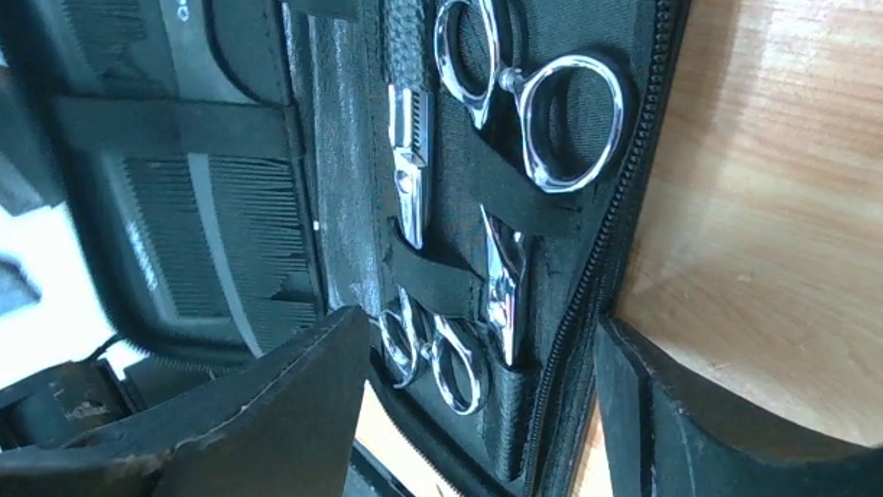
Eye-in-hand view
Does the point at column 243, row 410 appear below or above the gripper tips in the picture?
The point at column 243, row 410 appears below the gripper tips in the picture.
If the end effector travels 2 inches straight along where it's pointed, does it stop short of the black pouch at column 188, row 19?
yes
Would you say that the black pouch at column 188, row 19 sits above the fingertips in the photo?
Yes.
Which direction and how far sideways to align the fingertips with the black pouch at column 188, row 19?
Roughly 9.1 centimeters left for the black pouch at column 188, row 19.
